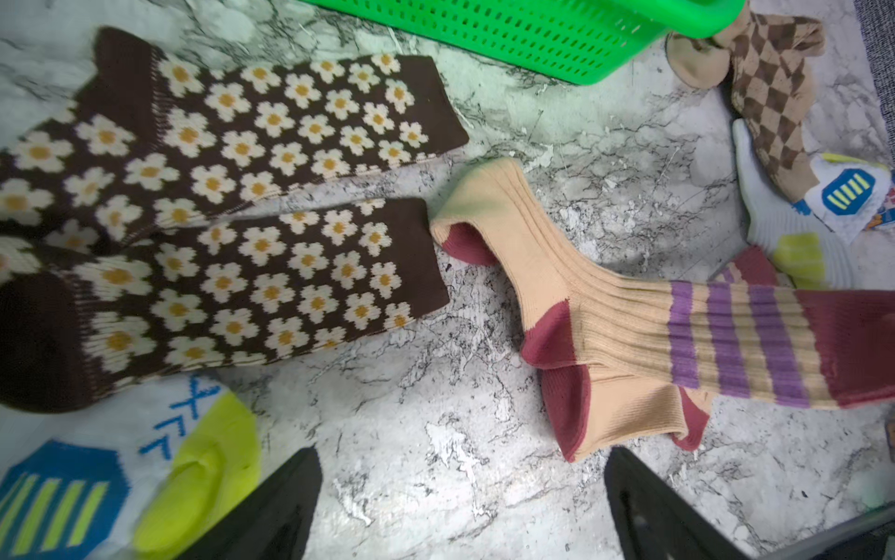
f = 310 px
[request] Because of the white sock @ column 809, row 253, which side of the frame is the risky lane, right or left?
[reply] Right
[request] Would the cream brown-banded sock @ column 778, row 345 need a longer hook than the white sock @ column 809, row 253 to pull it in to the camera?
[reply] No
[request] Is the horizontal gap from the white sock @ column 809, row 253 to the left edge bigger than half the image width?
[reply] Yes
